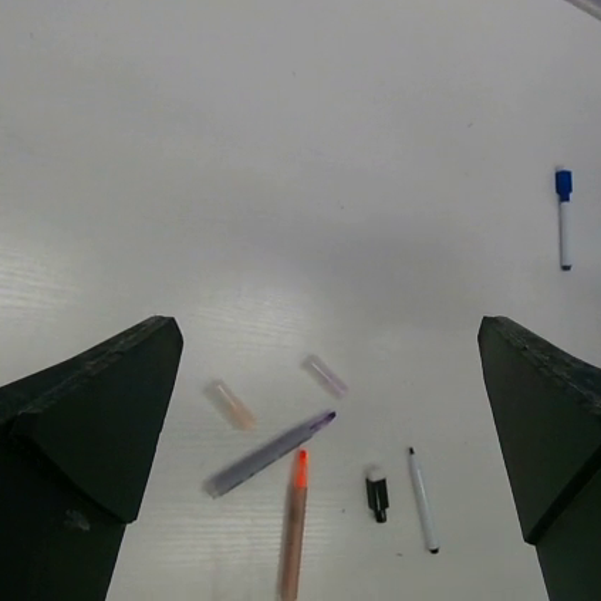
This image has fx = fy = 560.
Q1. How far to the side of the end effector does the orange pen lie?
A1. 0.032 m to the left

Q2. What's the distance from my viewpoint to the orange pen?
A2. 0.398 m

